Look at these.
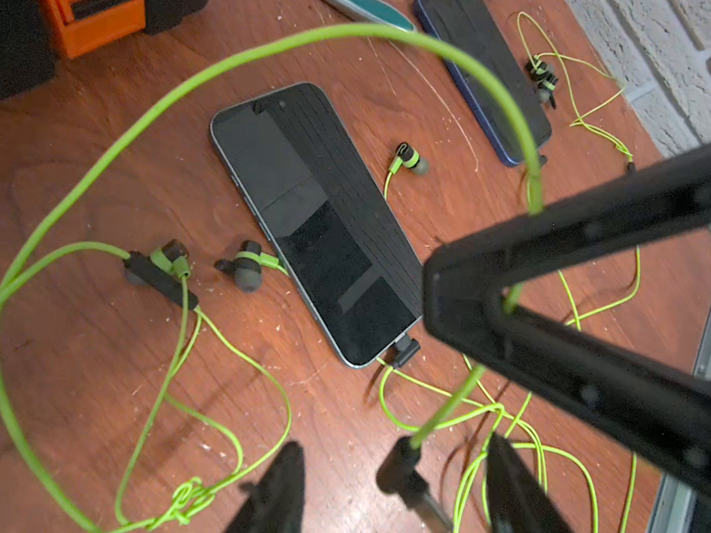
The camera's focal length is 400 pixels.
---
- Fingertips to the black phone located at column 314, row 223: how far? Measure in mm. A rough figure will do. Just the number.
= 139
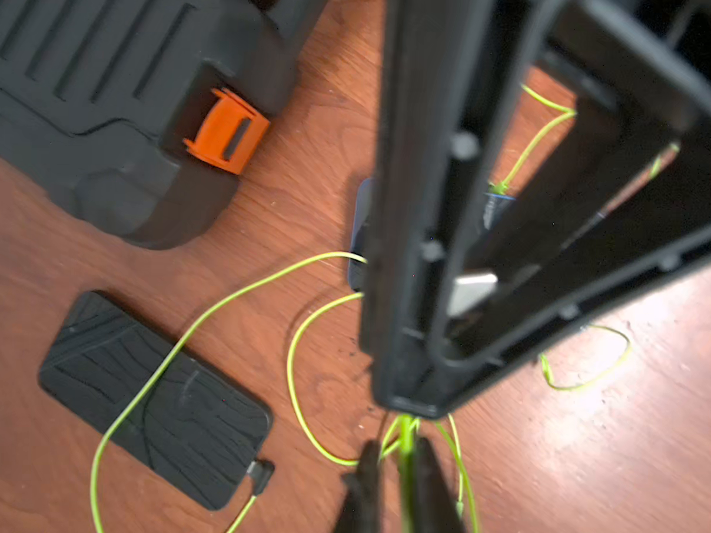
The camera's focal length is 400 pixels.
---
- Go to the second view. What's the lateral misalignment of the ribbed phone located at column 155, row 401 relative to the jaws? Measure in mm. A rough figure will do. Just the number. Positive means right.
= -160
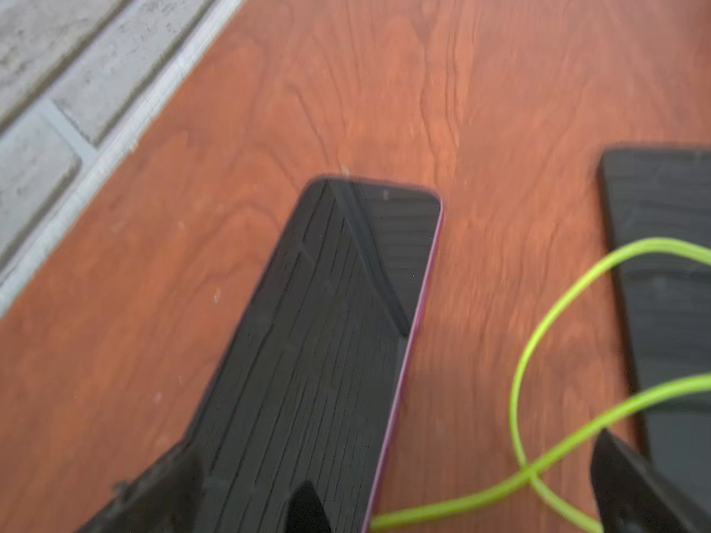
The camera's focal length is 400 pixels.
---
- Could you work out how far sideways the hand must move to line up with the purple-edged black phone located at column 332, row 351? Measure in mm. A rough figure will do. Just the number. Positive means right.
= -27
